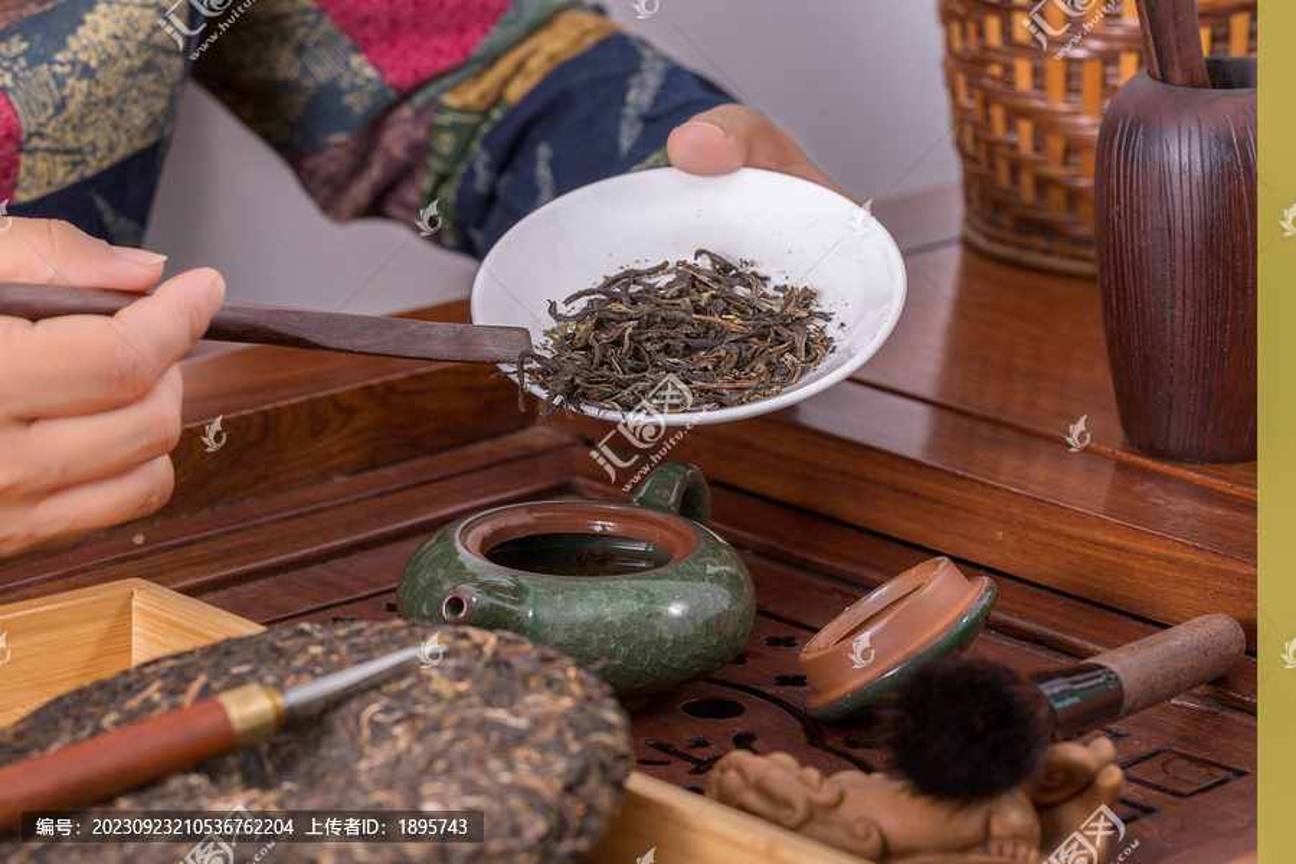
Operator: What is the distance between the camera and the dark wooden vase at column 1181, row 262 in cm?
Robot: 60.1 centimeters
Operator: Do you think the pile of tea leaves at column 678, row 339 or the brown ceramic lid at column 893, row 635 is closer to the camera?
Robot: the brown ceramic lid
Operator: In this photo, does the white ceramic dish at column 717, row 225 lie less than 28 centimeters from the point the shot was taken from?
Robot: no
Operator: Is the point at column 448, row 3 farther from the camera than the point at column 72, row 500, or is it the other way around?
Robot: the point at column 448, row 3
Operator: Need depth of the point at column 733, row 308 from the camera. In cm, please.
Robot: 61.7 centimeters
